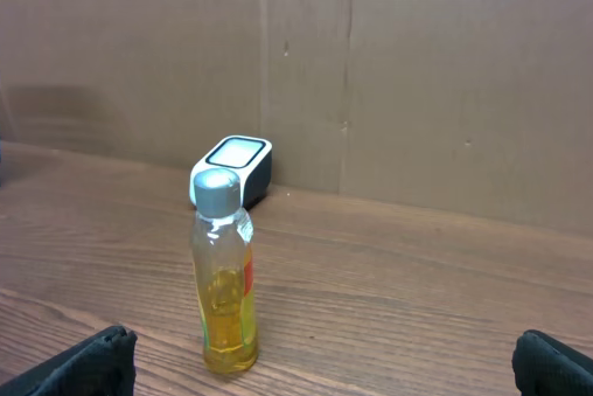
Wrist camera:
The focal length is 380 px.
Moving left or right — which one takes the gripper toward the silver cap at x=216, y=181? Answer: Left.
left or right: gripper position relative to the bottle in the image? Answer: Right.
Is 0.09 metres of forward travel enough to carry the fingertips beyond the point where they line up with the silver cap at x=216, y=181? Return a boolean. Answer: False
